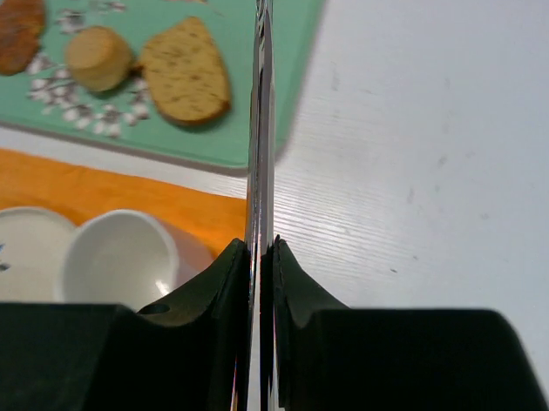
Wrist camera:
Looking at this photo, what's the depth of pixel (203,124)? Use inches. 13.6 in
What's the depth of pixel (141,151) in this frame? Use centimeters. 35.3 cm
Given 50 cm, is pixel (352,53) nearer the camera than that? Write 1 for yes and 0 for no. 1
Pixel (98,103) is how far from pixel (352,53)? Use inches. 10.9 in
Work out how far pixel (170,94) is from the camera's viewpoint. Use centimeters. 33.1 cm
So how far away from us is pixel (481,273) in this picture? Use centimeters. 28.2 cm
